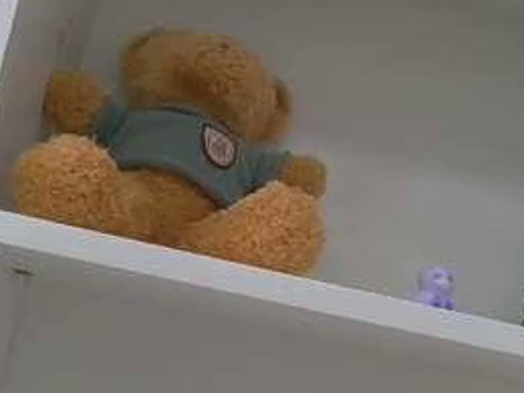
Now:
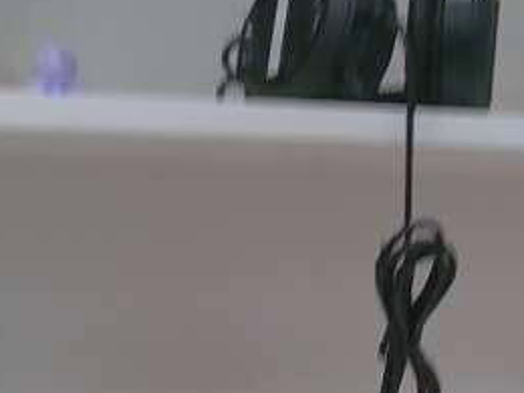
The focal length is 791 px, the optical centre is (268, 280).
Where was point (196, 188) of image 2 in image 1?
[473, 388]
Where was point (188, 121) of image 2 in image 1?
out of view
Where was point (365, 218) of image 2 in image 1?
out of view
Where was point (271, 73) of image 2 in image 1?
out of view
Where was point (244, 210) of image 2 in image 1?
out of view
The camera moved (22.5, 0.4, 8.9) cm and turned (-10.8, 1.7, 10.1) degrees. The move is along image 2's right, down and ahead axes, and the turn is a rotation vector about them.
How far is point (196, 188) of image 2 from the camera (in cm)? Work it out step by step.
Match in image 1: (473, 388)
Lens distortion: small
Corrected for the turn = (473, 388) rotated by (10.8, -1.7, -10.1) degrees = (450, 204)
Parallax in x = 450 - 196 = 254 px
Pixels from centre = 450 - 268 = 182 px
Depth = (focal length × move right - pixels from centre × move ahead) / parallax = (791 × 22.5 - 182 × 8.9) / 254 = (17797.5 - 1619.8) / 254 = 16177.7 / 254 = 63.7 cm
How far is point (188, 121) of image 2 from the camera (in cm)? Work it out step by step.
Match in image 1: out of view, so can't triangulate
Depth ≈ 40.1 cm
